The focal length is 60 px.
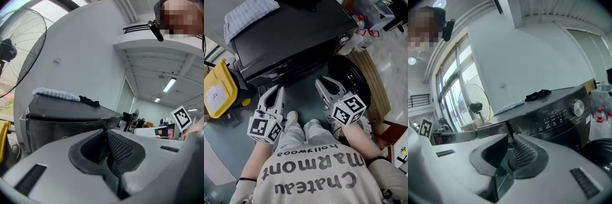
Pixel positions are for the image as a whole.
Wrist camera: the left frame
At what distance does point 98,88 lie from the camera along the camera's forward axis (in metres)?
1.264

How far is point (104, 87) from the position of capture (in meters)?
1.393

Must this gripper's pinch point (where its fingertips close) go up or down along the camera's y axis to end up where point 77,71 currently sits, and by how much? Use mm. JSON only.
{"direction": "up", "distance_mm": 505}

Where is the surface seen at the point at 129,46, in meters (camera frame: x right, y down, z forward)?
(0.633, -1.320, 1.032)

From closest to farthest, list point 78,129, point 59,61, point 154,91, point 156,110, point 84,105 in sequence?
point 78,129 → point 84,105 → point 59,61 → point 154,91 → point 156,110

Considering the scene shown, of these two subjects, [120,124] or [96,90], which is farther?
[96,90]

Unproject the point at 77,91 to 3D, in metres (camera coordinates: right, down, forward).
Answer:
(-0.404, -0.163, 0.934)

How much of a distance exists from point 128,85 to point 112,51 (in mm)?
2277

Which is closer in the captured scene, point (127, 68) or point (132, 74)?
point (127, 68)

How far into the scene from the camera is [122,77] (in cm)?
198.6

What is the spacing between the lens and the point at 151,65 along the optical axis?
4.891 feet

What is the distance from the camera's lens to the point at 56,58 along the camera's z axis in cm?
55.9

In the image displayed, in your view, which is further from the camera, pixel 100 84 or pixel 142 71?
pixel 142 71

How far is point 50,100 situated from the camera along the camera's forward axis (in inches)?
8.39

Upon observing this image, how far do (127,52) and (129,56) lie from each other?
18.9 centimetres

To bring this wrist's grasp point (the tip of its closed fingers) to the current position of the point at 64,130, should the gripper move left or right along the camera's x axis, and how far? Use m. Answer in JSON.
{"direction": "left", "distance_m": 0.103}

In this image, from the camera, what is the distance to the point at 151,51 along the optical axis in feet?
3.331

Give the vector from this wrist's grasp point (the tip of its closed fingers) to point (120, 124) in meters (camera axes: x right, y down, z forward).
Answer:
(0.119, 0.120, 0.313)

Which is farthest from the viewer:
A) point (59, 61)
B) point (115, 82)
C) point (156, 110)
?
point (156, 110)

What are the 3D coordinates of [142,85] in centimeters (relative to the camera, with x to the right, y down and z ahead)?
(247.5, -99.8, 320.5)

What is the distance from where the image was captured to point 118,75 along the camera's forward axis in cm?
172.1

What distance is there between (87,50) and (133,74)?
8.074 ft

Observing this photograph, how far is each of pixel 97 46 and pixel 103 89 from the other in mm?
922

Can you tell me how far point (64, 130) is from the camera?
0.123 metres

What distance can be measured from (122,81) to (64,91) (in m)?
1.903

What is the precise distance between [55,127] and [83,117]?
0.078 meters

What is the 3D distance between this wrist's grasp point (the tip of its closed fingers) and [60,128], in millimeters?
109
